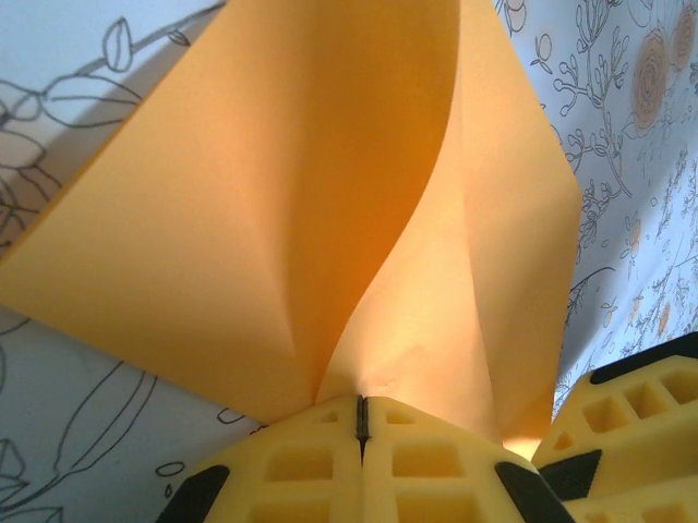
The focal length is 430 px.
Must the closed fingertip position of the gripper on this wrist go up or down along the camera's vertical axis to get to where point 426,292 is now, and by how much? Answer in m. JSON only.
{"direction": "up", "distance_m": 0.027}

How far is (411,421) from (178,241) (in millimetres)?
50

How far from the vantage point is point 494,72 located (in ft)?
0.329

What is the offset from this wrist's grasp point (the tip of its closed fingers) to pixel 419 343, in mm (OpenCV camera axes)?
(14, -15, 8)

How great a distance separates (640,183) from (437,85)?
0.497 ft

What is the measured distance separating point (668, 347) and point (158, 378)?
0.144 metres

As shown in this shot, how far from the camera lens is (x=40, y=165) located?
0.166 ft

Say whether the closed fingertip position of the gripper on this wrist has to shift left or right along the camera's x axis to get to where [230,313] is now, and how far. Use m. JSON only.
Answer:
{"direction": "left", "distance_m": 0.022}

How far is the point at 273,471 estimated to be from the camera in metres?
0.069

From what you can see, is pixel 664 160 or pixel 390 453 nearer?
pixel 390 453

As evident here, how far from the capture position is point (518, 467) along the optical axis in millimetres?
61

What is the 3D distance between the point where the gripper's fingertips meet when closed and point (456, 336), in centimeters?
3.5

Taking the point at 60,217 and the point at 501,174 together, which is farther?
the point at 501,174

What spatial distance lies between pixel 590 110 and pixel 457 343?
0.311ft

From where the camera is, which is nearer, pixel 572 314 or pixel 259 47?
pixel 259 47

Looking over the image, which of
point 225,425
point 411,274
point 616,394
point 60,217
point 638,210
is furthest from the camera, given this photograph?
point 638,210

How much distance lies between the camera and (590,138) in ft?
0.482

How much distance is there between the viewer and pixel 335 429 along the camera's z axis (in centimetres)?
7.3

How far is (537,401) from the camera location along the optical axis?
146 mm

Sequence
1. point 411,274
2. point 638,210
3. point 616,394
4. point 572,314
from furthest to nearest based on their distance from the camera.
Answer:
1. point 638,210
2. point 572,314
3. point 616,394
4. point 411,274

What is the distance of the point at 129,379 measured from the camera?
0.062m

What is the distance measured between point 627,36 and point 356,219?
0.139 meters

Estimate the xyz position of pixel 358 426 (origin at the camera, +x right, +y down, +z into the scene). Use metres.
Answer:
(0.001, 0.029, 0.075)

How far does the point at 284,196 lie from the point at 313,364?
0.110 feet

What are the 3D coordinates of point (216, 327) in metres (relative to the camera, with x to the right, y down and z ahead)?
(-0.022, 0.010, 0.068)

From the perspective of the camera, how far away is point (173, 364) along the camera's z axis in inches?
2.57

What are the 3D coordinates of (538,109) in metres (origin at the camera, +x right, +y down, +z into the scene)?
(0.051, -0.042, 0.116)
